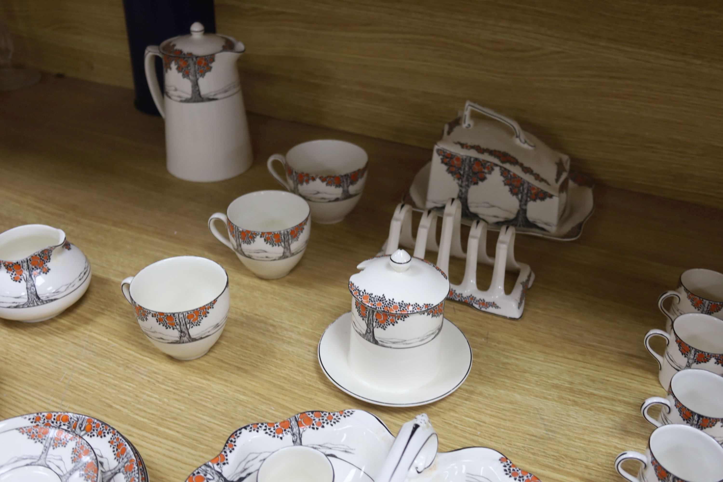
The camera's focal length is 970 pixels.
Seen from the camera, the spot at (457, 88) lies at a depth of 1.111 m.
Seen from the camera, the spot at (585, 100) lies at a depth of 1.048 m.
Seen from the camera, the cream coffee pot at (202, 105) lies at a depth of 1.038 m.
